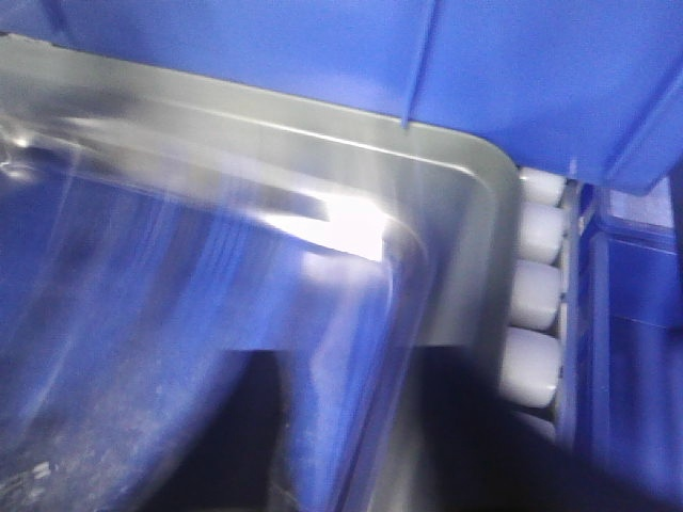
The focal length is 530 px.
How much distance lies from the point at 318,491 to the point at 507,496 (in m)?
0.162

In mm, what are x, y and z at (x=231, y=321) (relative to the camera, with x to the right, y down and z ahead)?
(-47, 35, 226)

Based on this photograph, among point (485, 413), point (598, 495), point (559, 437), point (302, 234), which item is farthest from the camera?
point (302, 234)

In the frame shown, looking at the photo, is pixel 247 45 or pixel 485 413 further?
pixel 247 45

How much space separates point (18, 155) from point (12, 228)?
5.7 cm

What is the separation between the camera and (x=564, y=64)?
21.4 centimetres

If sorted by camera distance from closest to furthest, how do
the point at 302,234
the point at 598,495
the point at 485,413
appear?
1. the point at 598,495
2. the point at 485,413
3. the point at 302,234

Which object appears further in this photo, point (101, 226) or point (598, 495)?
point (101, 226)

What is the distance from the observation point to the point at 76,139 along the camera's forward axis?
282 millimetres

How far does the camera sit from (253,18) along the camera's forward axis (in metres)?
0.239

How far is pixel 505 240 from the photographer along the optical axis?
0.216m

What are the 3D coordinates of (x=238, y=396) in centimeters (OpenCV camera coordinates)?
(-1.8, 2.8, 9.4)

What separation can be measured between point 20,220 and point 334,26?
0.569ft

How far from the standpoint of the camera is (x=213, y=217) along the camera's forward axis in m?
0.256

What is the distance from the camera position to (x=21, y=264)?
0.237 m

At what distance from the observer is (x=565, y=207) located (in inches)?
10.28

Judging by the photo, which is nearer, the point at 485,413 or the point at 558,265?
the point at 485,413

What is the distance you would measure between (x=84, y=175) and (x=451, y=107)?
189 millimetres

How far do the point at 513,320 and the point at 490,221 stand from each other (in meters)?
0.044

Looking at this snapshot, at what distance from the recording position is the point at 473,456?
0.083 meters

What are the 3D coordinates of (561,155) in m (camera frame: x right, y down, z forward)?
(0.104, -0.040, 0.251)

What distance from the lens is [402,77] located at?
237 millimetres

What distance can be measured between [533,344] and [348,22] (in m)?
0.155
